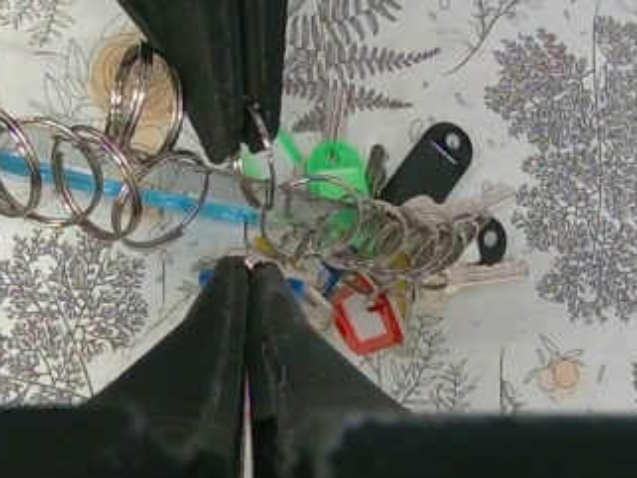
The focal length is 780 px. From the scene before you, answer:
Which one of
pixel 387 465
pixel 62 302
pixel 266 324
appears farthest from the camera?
pixel 62 302

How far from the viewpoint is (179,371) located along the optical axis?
3.58 inches

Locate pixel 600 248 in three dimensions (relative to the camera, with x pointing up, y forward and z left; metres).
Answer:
(-0.003, 0.309, -0.108)

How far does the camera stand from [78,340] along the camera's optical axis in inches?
10.41

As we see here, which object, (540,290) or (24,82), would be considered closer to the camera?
(24,82)

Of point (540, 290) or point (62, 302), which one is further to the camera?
point (540, 290)

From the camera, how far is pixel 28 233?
0.269 m

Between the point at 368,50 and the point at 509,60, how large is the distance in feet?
0.193

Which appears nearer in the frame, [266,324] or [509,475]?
[509,475]

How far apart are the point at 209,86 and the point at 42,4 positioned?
0.588ft

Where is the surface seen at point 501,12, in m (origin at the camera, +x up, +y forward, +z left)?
(0.094, 0.323, -0.075)

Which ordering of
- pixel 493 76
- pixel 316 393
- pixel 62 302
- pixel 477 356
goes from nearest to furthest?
pixel 316 393 → pixel 62 302 → pixel 477 356 → pixel 493 76

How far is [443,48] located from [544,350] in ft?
0.404

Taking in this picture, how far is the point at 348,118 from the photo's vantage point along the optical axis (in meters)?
0.300

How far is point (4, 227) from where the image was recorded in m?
0.268

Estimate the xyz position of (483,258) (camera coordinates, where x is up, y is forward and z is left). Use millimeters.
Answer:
(-7, 298, -61)

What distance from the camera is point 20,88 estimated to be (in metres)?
0.278

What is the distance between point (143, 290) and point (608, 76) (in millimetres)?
207

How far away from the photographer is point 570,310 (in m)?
0.302

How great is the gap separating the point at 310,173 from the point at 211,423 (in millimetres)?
218

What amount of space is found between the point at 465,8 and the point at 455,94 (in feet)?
0.127

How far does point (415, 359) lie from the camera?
286mm

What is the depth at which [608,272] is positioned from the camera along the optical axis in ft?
1.009
